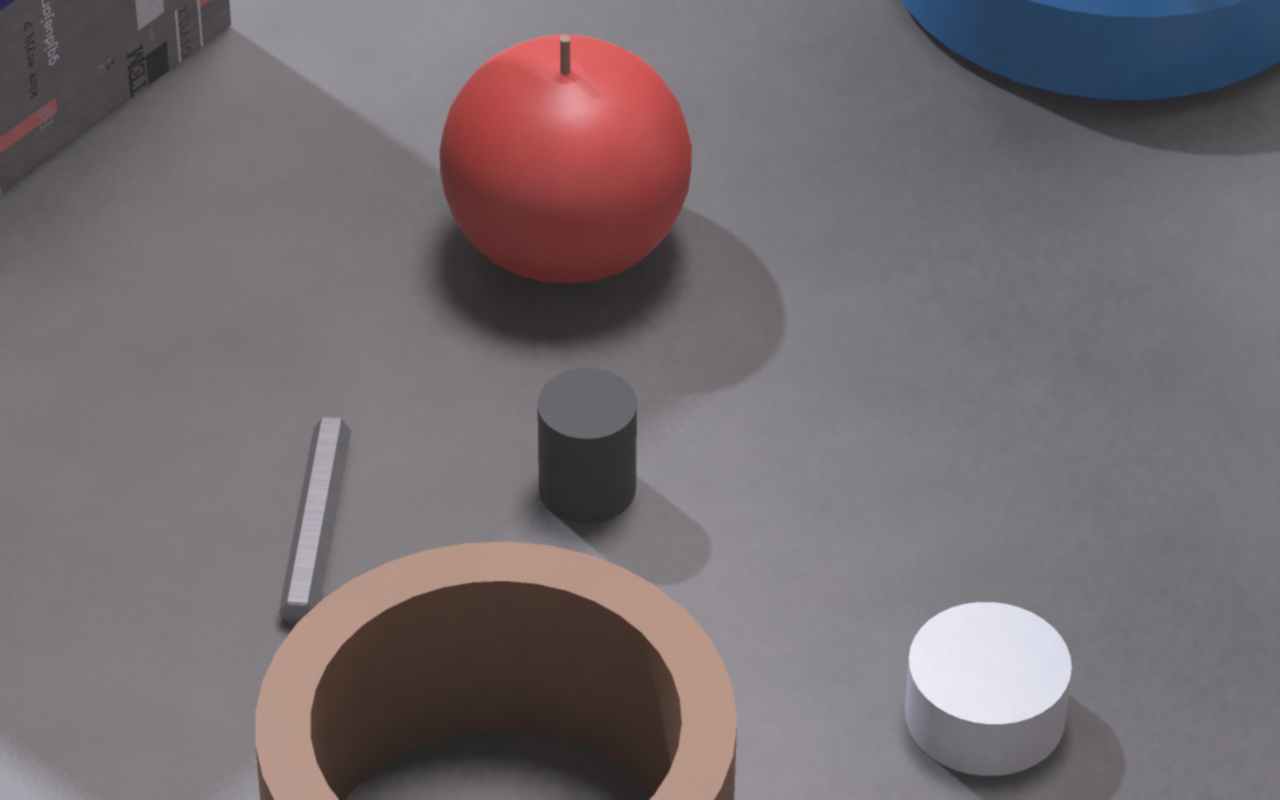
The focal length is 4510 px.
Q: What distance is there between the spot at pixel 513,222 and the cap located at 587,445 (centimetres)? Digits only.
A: 6.8
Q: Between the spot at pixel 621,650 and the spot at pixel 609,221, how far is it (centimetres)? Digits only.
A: 13.7
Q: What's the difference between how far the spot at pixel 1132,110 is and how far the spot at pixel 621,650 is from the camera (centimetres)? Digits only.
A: 17.7
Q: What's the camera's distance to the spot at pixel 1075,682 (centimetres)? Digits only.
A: 99.2
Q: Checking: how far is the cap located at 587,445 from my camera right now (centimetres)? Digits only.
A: 100.6
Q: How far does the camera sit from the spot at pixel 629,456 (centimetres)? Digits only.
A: 101.6
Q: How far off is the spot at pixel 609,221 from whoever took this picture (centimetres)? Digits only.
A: 104.7
